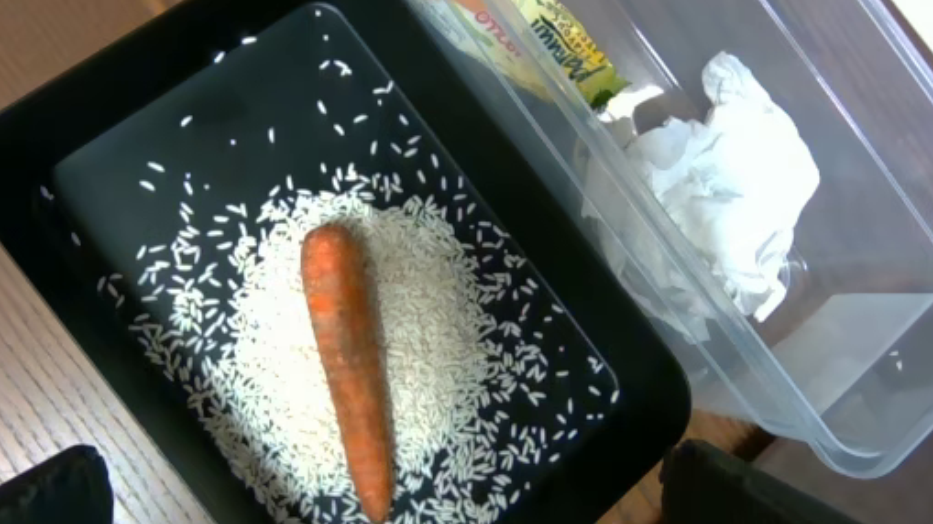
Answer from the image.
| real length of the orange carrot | 13 cm |
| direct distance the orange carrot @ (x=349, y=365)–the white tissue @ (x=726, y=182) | 20 cm |
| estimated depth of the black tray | 24 cm |
